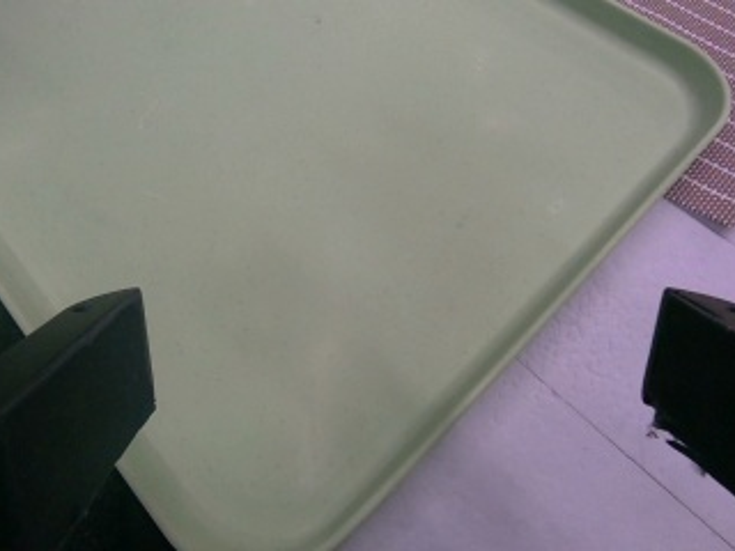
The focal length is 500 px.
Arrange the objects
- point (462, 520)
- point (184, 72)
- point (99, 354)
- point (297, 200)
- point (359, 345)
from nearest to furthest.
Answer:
1. point (99, 354)
2. point (462, 520)
3. point (359, 345)
4. point (297, 200)
5. point (184, 72)

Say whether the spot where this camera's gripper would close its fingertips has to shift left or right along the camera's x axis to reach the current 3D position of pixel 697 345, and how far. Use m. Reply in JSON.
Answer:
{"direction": "right", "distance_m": 0.047}

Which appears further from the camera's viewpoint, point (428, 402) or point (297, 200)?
point (297, 200)

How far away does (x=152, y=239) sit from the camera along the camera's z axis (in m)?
0.188

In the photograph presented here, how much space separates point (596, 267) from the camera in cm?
17.6

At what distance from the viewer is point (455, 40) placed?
230 millimetres

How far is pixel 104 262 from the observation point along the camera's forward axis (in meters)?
0.183

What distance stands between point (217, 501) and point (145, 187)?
12.3 cm

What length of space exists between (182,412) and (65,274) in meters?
0.072

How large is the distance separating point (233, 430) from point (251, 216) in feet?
0.262

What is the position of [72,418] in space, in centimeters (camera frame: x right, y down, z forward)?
(-4.1, 2.0, 6.7)

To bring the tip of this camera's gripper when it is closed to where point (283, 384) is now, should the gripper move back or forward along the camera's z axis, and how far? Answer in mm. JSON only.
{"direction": "forward", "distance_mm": 52}

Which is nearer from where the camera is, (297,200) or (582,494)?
(582,494)

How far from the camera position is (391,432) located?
0.518ft

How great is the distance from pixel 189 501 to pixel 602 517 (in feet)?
0.408

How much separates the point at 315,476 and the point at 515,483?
0.202 ft

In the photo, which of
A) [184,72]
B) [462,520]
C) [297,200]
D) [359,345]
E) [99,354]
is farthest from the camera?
[184,72]

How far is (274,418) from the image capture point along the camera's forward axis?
0.160 m

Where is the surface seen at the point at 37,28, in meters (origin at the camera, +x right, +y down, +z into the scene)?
(-0.161, -0.121, 0.236)

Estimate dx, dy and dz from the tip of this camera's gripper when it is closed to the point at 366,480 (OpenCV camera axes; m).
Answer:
(-0.005, 0.054, 0.039)

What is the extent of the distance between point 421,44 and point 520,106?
5.5 centimetres

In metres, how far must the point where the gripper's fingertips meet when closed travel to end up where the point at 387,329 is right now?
0.061

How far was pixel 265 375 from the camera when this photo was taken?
0.166 meters

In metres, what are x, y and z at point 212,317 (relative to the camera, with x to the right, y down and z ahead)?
(-0.055, 0.015, 0.174)

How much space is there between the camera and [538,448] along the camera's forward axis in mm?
159

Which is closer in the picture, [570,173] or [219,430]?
[219,430]

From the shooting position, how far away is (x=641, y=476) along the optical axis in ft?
0.512
